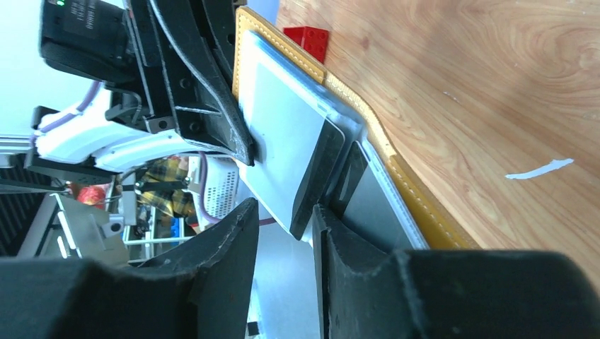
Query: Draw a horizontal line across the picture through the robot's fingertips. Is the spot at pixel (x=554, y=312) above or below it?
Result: below
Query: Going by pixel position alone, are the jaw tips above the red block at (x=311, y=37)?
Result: no
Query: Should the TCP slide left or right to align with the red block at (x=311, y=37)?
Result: right
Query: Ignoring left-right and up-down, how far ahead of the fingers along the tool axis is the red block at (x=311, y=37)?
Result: 289 mm
